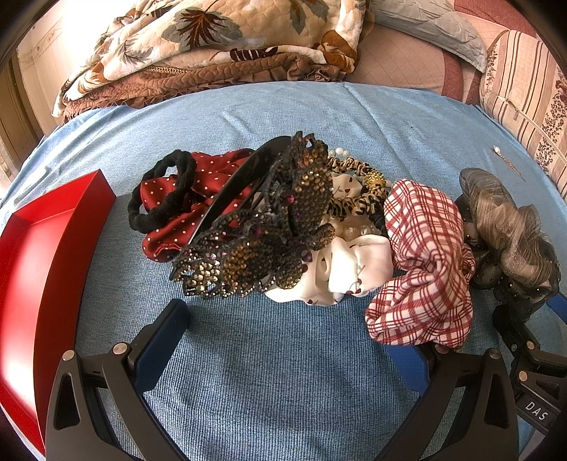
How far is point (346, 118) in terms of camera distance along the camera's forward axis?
0.22m

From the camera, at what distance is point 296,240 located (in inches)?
3.25

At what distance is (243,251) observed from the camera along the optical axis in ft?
0.23

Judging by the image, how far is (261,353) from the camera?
0.09 metres

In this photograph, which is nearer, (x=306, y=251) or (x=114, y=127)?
(x=306, y=251)

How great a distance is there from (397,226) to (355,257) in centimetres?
2.3

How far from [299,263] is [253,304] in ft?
0.13

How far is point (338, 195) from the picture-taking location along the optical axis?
0.382ft

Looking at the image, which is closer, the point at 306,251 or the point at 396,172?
the point at 306,251

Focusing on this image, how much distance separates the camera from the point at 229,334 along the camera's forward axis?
0.10 m

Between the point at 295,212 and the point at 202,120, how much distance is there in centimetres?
23.3

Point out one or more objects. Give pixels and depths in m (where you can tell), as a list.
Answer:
- black headband (234, 184): 0.093 m
- red plaid scrunchie (425, 262): 0.059 m
- grey-brown scrunchie (507, 231)
- white scrunchie (340, 270): 0.087 m
- folded leaf-print quilt (213, 46)
- blue cloth (269, 355): 0.093 m

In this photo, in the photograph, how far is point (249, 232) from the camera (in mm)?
71

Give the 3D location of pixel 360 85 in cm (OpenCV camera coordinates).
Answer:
(14.7, -28.4, 31.5)

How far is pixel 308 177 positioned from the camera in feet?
0.23

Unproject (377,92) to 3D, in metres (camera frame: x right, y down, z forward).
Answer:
(0.167, -0.254, 0.293)

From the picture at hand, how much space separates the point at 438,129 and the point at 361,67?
236 mm

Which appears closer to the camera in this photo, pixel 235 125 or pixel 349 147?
pixel 349 147
